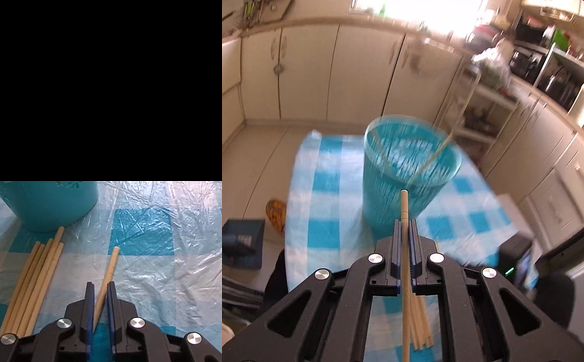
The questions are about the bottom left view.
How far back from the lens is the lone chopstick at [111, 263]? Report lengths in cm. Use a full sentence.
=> The lone chopstick at [111, 263] is at a depth of 14 centimeters.
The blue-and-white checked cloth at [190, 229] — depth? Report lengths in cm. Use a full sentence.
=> The distance from the camera to the blue-and-white checked cloth at [190, 229] is 15 centimeters.
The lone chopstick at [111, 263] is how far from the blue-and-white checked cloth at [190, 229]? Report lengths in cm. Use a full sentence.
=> The distance of the blue-and-white checked cloth at [190, 229] from the lone chopstick at [111, 263] is about 8 centimeters.
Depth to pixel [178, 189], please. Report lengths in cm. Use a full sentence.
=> From the viewpoint of this photo, pixel [178, 189] is 17 centimeters away.
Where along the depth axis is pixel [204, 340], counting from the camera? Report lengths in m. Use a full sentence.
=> Seen from the camera, pixel [204, 340] lies at a depth of 0.07 meters.
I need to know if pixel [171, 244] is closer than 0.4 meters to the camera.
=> Yes
